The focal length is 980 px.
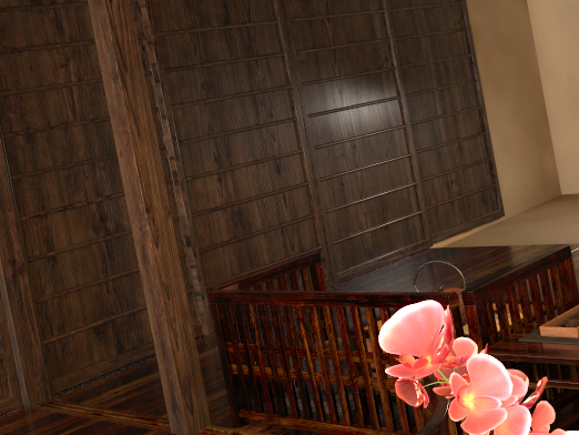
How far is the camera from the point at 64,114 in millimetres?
4765

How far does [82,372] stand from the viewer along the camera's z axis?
4768mm

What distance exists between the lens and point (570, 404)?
126 inches

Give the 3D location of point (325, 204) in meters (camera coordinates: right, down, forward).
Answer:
(0.22, -0.08, 5.87)

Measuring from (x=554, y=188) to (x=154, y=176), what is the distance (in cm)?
484

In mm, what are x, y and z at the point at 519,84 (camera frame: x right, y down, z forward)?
(1776, -1018, 7451)

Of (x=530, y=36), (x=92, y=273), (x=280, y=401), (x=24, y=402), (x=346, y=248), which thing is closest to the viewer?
(x=280, y=401)

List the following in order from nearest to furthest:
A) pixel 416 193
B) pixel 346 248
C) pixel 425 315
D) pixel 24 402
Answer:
pixel 425 315, pixel 24 402, pixel 346 248, pixel 416 193

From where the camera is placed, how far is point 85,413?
4.28 m

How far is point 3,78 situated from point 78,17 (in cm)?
51

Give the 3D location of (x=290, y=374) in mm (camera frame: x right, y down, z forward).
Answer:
(4, 527, 3398)

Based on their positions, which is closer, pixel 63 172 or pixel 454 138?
pixel 63 172

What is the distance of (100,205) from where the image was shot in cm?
488

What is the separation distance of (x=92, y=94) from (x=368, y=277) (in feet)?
6.60

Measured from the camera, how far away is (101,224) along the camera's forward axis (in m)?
4.88

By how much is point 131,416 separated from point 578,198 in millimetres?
4509

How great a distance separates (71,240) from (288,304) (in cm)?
181

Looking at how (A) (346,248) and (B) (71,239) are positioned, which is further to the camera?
(A) (346,248)

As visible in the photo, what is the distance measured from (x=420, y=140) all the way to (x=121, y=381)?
9.29 ft

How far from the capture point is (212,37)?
533 cm

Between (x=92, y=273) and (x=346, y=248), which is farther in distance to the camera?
(x=346, y=248)

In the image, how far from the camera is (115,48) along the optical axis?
352 cm

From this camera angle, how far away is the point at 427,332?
2.95 ft
